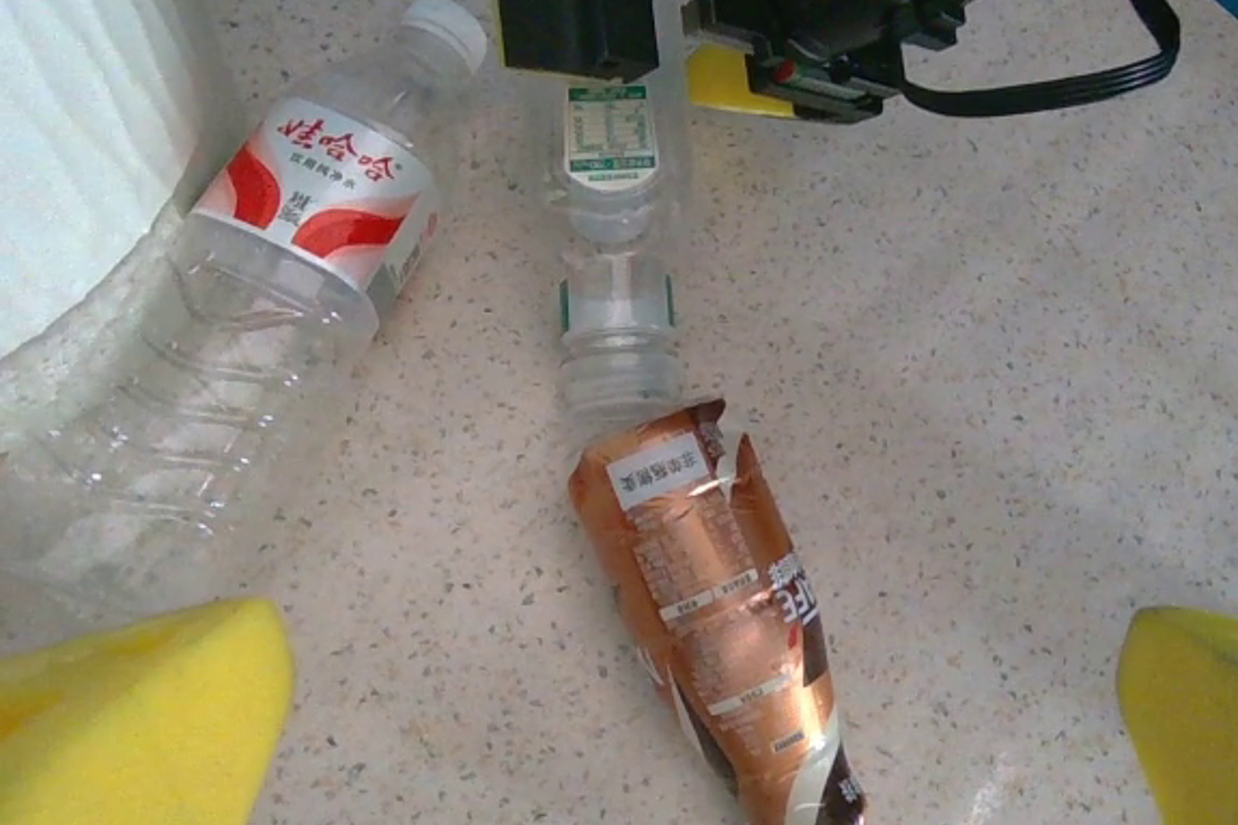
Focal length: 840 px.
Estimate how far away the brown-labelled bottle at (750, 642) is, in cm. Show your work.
Actual span ~ 5.3 cm
Opposite edges: (657, 683), (819, 613)
Apparent span = sqrt((819 - 657)**2 + (683 - 613)**2) = 176 px
Depth = focal length * actual span / apparent span = 840 * 5.3 / 176 = 25.3 cm
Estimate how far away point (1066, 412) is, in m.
0.348
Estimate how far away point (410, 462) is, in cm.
29.1
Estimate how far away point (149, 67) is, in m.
0.219
